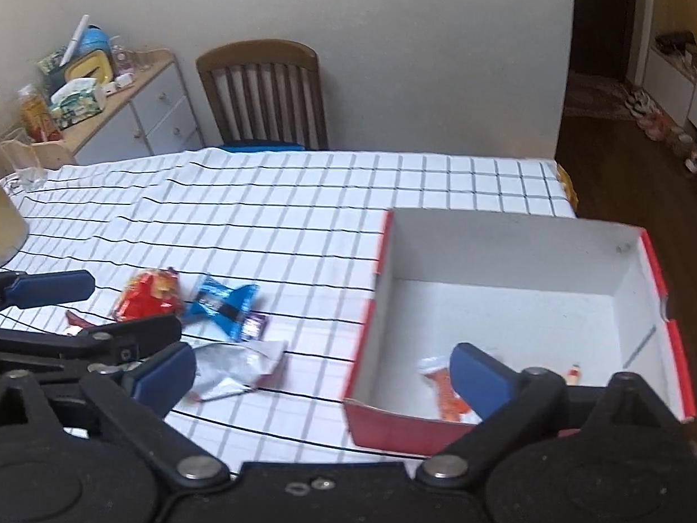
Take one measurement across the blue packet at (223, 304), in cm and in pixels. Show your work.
True size ≈ 6.2 cm
Edge pixels: (196, 295), (249, 314)
Size in pixels = √((249 - 196)² + (314 - 295)²) = 56 px
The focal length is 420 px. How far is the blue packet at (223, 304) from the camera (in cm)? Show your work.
Distance from the camera = focal length × true size / size in pixels = 420 × 6.2 / 56 = 46.5 cm
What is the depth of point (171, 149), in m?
1.241
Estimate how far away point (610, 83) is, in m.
2.205
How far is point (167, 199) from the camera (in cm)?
65.0
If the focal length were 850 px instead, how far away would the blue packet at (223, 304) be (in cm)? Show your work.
Distance from the camera = focal length × true size / size in pixels = 850 × 6.2 / 56 = 94.1 cm
